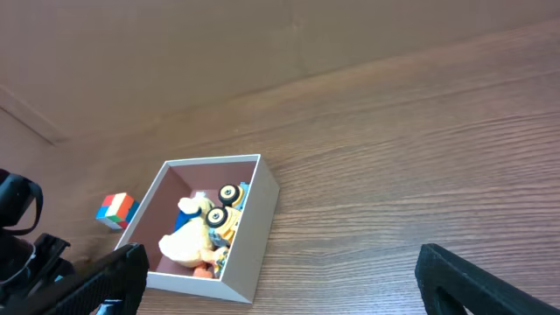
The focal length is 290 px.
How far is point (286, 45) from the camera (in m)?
0.637
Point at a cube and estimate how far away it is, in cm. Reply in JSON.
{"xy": [119, 206], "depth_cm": 53.5}
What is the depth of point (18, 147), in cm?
89.6
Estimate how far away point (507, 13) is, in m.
0.551
